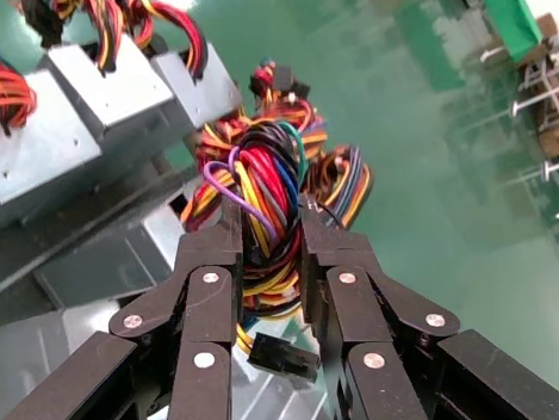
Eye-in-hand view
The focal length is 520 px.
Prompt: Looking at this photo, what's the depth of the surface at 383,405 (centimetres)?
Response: I'd estimate 8.3 cm.

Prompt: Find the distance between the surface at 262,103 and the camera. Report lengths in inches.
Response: Its depth is about 19.6 in.

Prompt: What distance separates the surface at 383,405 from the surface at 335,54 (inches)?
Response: That's roughly 139.0 in.

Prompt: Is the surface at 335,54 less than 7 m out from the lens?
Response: Yes

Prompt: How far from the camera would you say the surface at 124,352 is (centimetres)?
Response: That's 9.3 cm.

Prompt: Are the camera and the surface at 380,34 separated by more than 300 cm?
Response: Yes

